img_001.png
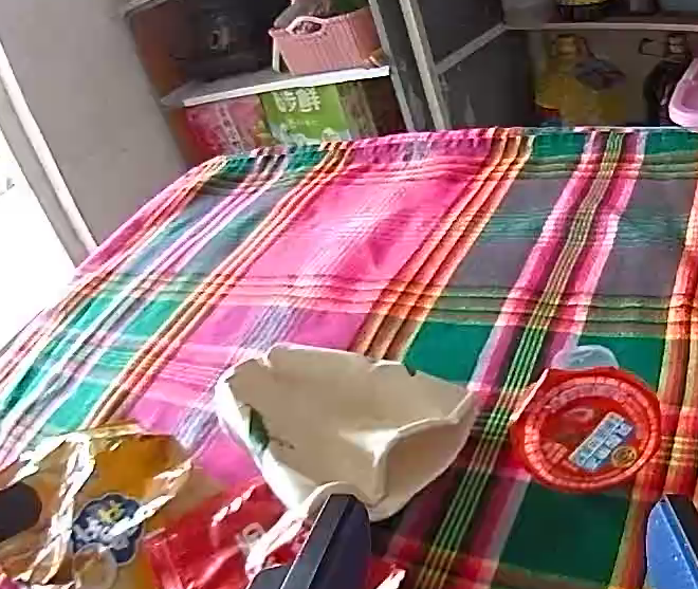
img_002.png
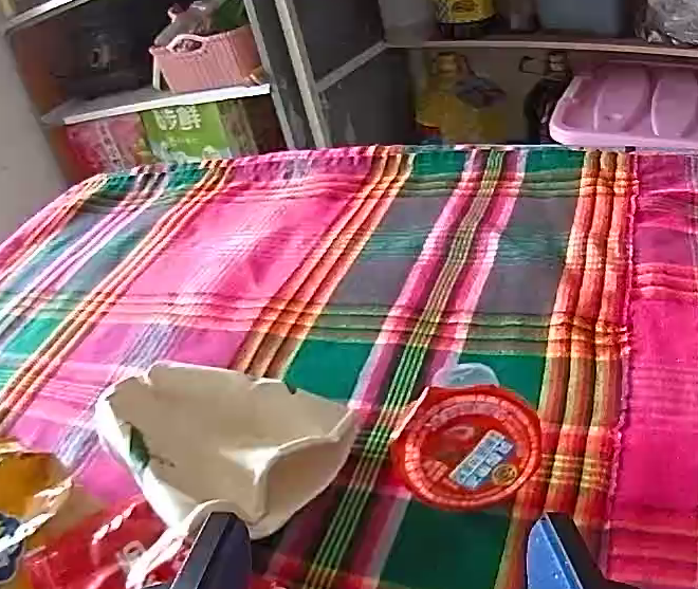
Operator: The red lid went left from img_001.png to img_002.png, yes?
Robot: Yes.
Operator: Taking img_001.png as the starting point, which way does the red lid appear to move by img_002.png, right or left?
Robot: Left.
